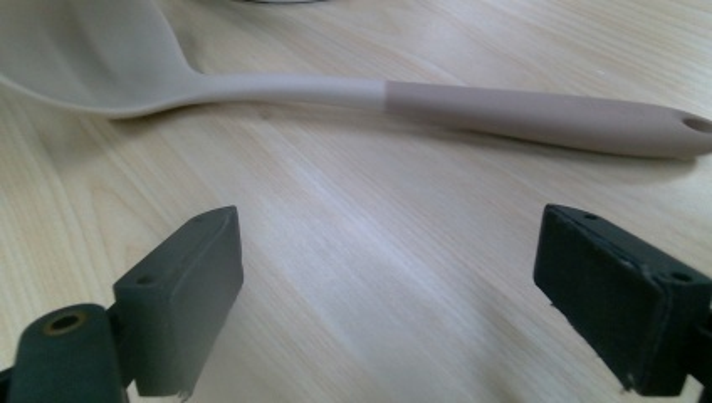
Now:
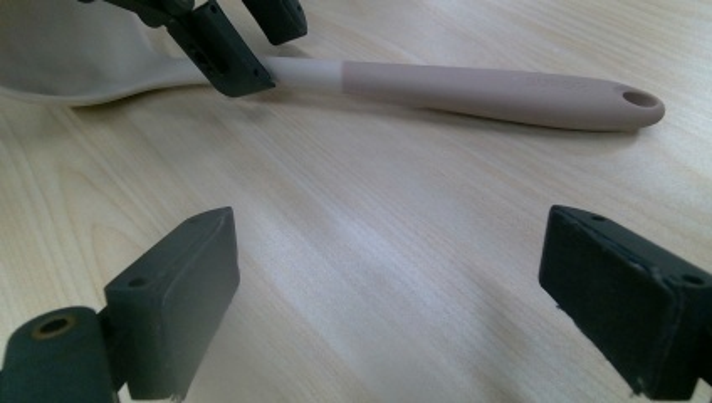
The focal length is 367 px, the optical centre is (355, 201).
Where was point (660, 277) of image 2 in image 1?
on the gripper
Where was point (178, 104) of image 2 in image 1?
[212, 122]
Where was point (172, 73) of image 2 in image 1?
[207, 88]
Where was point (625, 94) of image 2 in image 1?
[687, 121]
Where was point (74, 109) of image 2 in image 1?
[108, 123]
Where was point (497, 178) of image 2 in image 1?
hidden
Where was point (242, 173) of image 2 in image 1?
[280, 196]
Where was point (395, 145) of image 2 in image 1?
[439, 169]
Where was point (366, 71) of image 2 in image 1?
[410, 93]
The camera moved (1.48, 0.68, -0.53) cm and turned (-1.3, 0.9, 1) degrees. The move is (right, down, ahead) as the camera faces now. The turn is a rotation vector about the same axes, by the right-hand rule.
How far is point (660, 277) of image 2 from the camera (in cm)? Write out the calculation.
Match in image 1: it moves with the camera, so can't triangulate
Depth by eye ≈ 6.1 cm
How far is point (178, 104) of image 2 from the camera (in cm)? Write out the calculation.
Match in image 1: (212, 122)
Lens distortion: small
Without the rotation = (212, 122) rotated by (1.3, -0.9, -1) degrees = (203, 115)
Parallax in x = 203 - 178 = 25 px
Pixels from centre = 203 - 355 = -152 px
Depth = (focal length · move right - pixels from centre · move ahead) / parallax = (367 · 1.48 - (-152) · (-0.53)) / 25 = (543.16 - 80.56) / 25 = 462.6 / 25 = 18.5 cm
